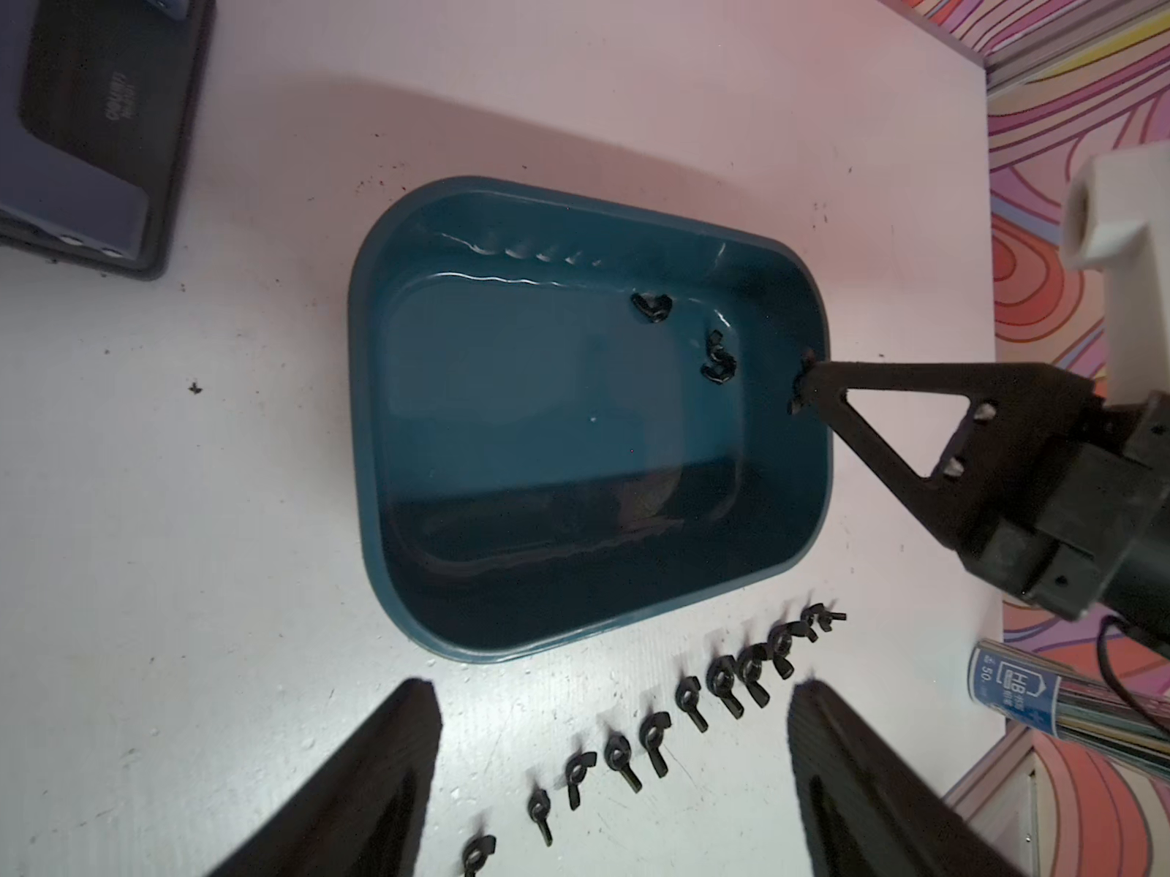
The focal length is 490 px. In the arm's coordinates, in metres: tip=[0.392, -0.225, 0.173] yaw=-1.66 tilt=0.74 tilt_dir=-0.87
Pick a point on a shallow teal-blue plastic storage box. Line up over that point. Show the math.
Shallow teal-blue plastic storage box: at (363, 425)
Going straight down, the gripper lands at: (430, 561)
Offset right in the picture ≈ -0.035 m
Offset up in the picture ≈ 0.054 m
Picture right, in the arm's axes = (cos(yaw), sin(yaw)) = (cos(-1.66), sin(-1.66)) = (-0.089, -0.996)
Picture up, in the arm's axes = (-sin(yaw), cos(yaw)) = (0.996, -0.089)
Move = offset right · picture right + offset up · picture up = -0.035 · (-0.089, -0.996) + 0.054 · (0.996, -0.089) = (0.057, 0.030) m
Target = tip + move = (0.392, -0.225) + (0.057, 0.030) = (0.449, -0.195) m
Distance to move = √(0.057² + 0.030²) = 0.064 m
Lined up already (within 0.02 m)? 0.064 ≥ 0.02, so no
